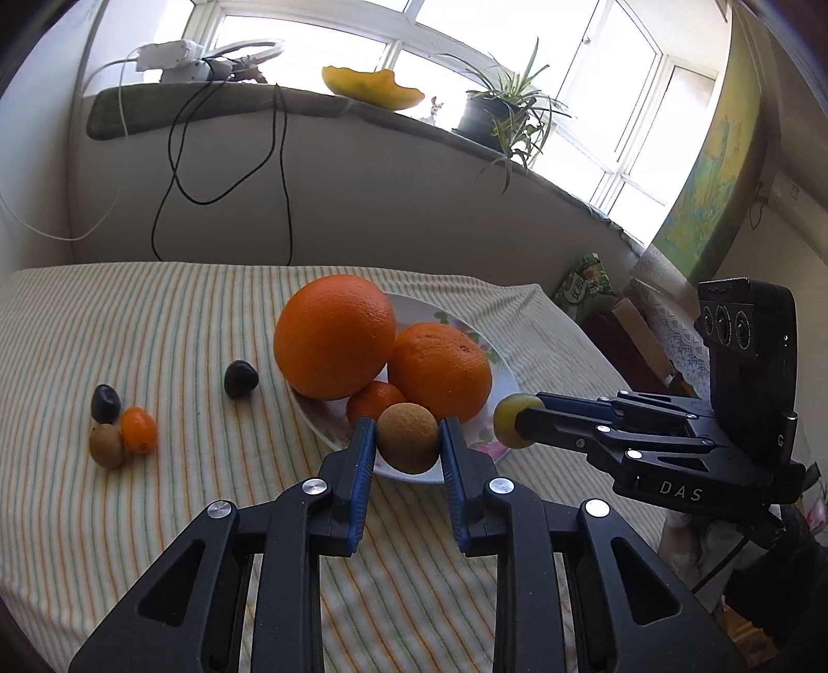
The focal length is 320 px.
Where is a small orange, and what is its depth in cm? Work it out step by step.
Pixel: (374, 401)
Endpoints: (347, 418), (395, 388)
Size in pixels = √((395 - 347)² + (418 - 388)²) = 57 px
Physical size ≈ 3.3 cm
Depth = focal length · physical size / size in pixels = 320 · 3.3 / 57 = 18.5 cm
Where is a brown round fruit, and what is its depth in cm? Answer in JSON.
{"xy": [408, 438], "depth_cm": 10.7}
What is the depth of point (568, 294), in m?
0.849
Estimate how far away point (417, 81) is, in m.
0.953
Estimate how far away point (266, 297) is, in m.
0.273
